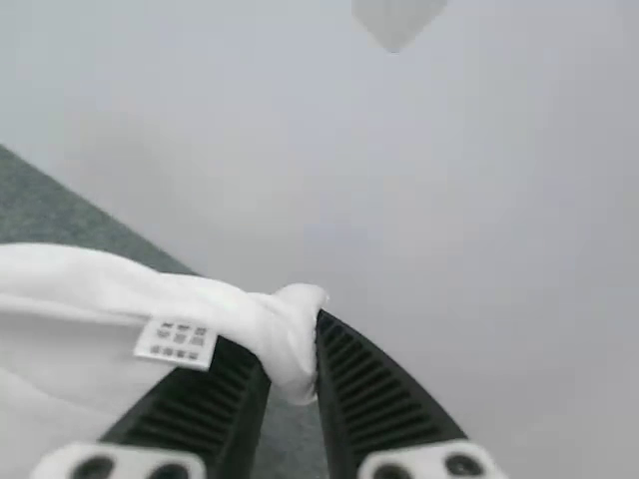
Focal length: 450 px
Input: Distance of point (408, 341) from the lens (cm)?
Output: 57.4 cm
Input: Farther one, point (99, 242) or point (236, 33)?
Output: Point (99, 242)
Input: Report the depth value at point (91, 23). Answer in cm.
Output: 40.3 cm
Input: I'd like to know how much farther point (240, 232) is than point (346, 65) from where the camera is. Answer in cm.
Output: 12.7 cm
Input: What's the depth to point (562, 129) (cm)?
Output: 39.0 cm
